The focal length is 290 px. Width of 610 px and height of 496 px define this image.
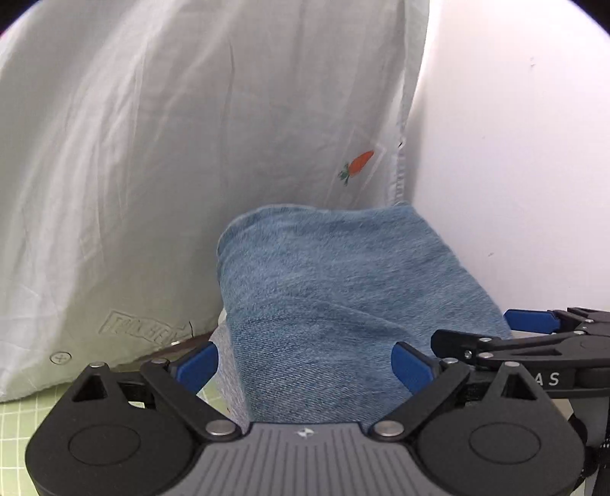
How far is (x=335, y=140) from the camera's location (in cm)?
28.0

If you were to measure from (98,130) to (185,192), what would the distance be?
97mm

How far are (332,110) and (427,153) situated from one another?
0.129 m

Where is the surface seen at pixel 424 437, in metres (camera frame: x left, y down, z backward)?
(-0.028, 0.036, -0.054)

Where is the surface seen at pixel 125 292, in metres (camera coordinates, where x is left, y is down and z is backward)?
(0.172, 0.014, -0.235)

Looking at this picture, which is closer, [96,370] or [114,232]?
[96,370]

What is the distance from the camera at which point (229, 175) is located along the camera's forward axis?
23.9 centimetres

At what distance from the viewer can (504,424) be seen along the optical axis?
51 millimetres

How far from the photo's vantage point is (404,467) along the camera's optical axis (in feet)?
0.151

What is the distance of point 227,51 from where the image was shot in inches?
6.56

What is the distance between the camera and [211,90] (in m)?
0.181

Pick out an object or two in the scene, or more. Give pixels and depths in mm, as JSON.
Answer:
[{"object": "carrot", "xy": [360, 162], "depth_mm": 318}, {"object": "white sheet", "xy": [153, 153], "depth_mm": 185}]

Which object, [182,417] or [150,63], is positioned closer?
[182,417]

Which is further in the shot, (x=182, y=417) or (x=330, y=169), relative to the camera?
(x=330, y=169)

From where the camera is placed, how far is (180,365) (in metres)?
0.102

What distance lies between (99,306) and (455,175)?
0.398 metres

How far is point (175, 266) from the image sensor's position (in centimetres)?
25.7

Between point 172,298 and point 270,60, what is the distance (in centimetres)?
25.0
